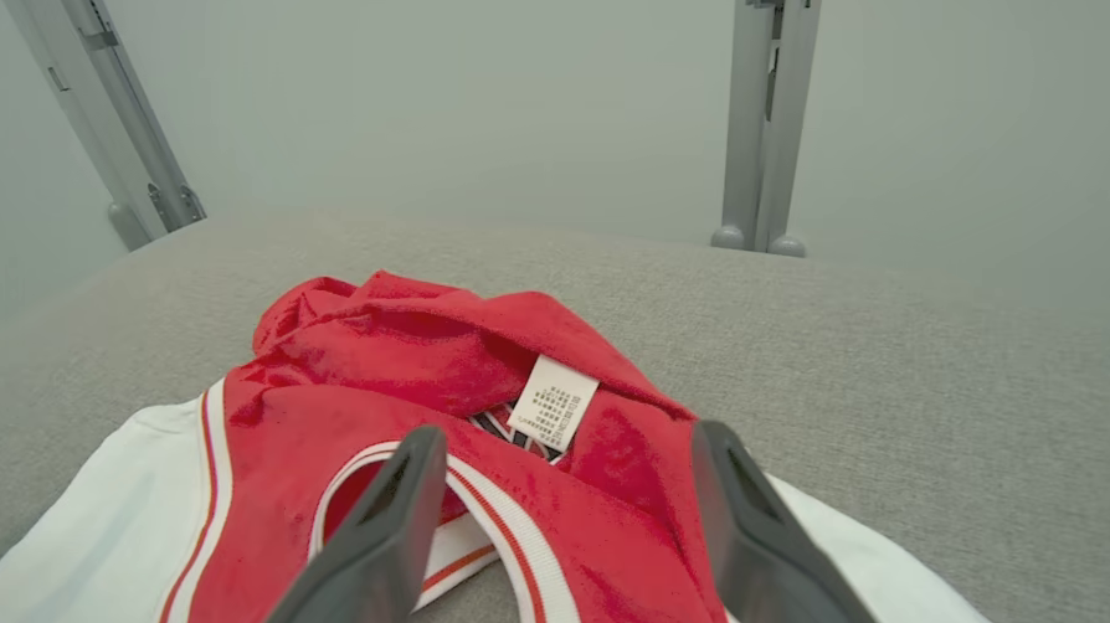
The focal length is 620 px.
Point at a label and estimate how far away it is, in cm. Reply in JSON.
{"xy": [553, 402], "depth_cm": 24.6}
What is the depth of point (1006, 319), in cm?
33.4
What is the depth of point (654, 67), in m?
0.655
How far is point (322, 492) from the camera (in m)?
0.224
